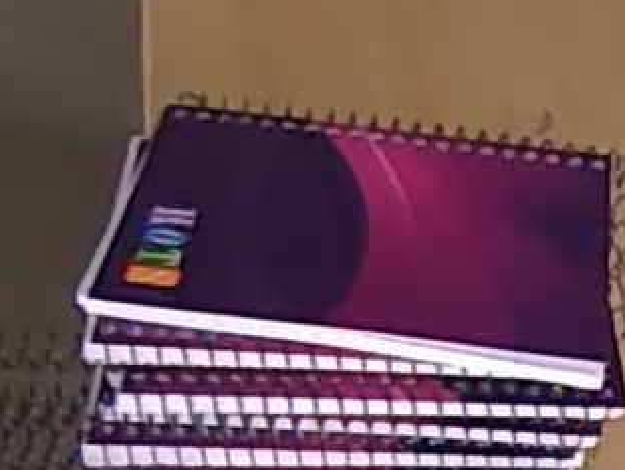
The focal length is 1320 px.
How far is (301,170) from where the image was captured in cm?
36.6

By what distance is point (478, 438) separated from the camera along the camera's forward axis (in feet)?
1.12

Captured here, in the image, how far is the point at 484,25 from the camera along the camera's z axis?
1010mm

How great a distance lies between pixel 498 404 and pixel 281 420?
56 mm

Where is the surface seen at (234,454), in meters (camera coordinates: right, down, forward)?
(-0.021, 0.058, 0.350)

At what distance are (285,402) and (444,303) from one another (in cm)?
4.8

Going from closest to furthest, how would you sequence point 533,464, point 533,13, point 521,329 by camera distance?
point 521,329 → point 533,464 → point 533,13

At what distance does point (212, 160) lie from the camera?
14.60 inches

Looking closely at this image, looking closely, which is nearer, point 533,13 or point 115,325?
point 115,325

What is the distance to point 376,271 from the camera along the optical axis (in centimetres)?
34.0

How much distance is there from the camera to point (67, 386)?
33.3 centimetres

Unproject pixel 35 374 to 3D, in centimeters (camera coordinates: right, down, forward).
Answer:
(-6.9, 3.5, 33.2)

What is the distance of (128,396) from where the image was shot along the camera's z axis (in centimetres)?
33.2

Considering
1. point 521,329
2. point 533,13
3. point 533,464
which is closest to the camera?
point 521,329

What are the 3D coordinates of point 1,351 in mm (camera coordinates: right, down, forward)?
(-77, 29, 331)

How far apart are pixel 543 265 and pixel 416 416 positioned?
51mm

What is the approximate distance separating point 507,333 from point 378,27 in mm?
744

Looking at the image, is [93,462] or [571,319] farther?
[93,462]

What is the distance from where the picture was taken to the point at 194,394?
33.2 centimetres

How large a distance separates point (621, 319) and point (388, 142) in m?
0.12

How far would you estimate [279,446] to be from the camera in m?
0.35

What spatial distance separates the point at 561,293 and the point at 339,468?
0.08m

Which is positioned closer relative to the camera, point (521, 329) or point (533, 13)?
point (521, 329)
